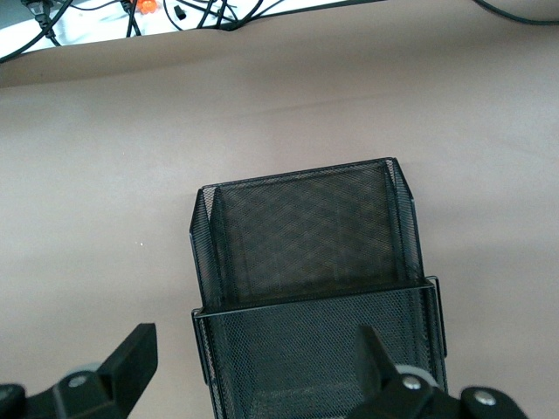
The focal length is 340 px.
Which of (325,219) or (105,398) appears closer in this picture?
(105,398)

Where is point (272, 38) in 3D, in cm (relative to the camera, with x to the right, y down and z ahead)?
(-1.2, -24.2, 47.2)

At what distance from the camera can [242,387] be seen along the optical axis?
47.1cm

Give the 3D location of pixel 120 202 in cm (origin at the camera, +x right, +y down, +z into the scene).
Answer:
(-24.3, -1.2, 50.7)

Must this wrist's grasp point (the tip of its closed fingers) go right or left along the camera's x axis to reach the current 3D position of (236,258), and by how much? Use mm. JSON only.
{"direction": "left", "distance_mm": 56}

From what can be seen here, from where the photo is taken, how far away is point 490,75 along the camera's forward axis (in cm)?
45.5

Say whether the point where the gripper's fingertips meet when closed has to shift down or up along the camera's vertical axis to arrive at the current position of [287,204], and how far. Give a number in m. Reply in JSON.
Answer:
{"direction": "up", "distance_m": 0.069}

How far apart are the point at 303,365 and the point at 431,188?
0.997 ft

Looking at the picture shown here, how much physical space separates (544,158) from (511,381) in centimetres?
32.1

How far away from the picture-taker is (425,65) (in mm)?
460

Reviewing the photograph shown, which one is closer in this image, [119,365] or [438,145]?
[119,365]

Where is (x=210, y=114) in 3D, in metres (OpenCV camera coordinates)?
(-0.103, -0.139, 0.486)

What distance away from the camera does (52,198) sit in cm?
51.4

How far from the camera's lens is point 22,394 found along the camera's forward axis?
0.102 metres

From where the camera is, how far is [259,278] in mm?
496

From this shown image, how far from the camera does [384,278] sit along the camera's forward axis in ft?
1.585

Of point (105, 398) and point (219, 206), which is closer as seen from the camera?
point (105, 398)

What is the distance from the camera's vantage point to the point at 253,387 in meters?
0.472

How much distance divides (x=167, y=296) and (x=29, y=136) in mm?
321

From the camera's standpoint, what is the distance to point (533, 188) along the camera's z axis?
462 millimetres

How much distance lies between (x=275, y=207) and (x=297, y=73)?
0.190 m

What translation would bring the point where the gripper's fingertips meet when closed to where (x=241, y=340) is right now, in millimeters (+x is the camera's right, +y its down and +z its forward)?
(-44, 115, 293)

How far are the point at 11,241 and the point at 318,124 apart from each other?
506mm

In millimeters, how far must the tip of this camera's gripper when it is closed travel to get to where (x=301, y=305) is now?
209

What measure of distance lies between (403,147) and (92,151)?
45.6cm
